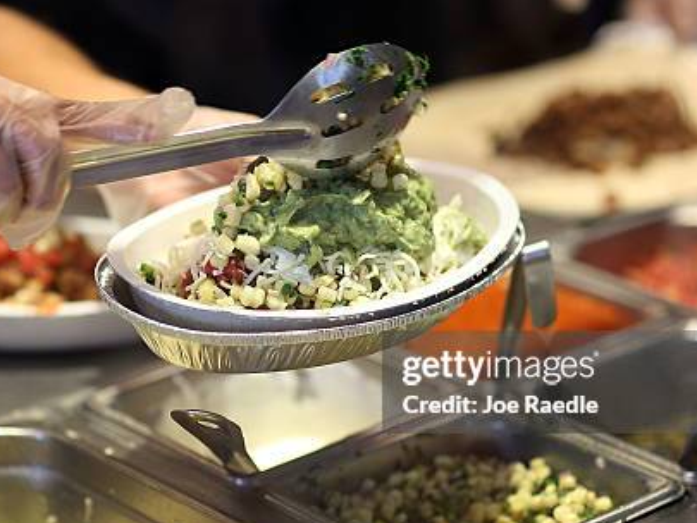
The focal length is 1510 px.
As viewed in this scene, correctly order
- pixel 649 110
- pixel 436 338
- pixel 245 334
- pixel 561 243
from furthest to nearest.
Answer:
1. pixel 649 110
2. pixel 561 243
3. pixel 436 338
4. pixel 245 334

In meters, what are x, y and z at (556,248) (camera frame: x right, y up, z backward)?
(0.36, 0.02, -2.61)

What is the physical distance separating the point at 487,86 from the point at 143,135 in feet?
7.07

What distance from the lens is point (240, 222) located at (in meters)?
1.65

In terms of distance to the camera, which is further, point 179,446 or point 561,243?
point 561,243

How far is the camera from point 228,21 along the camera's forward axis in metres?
3.77

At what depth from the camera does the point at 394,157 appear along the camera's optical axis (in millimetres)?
1711

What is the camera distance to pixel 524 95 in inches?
140

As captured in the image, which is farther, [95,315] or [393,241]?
[95,315]

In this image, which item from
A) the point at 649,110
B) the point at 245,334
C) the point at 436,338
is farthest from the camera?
the point at 649,110

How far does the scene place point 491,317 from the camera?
2.32 m

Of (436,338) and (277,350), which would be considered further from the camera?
(436,338)

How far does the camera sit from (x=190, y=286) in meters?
1.65

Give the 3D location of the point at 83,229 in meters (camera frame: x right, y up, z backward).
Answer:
(-0.42, 0.05, -2.38)

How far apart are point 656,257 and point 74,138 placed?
1.49 m

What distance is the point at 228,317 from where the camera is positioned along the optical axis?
1.59 meters

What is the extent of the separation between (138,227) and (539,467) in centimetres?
58

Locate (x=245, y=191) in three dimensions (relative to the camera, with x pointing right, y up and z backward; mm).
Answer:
(-114, 77, -1662)

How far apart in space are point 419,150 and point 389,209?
4.99 ft

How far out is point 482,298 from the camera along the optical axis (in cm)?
234

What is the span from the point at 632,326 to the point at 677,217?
1.80ft

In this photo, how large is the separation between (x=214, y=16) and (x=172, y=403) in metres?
1.86

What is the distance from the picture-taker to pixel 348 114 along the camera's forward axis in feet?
5.31
